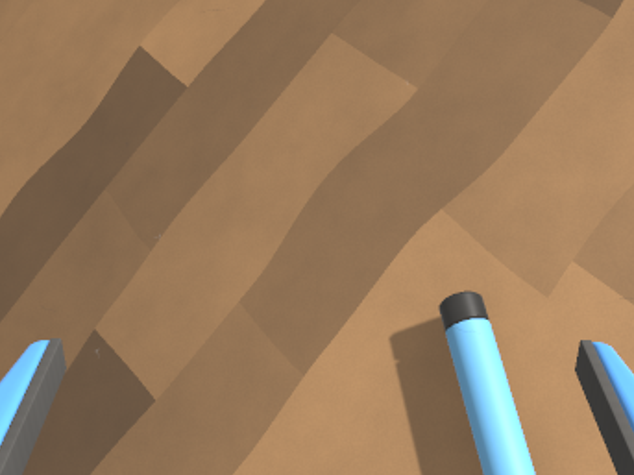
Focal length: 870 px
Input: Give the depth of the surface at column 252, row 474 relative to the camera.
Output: The depth is 29.4 cm.
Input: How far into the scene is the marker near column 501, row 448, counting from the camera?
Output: I'd estimate 24.3 cm.
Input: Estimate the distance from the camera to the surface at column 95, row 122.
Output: Roughly 40.4 cm.
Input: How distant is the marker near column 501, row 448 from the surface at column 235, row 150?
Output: Close to 17.0 cm.
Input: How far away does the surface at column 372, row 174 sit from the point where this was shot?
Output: I'd say 31.7 cm.
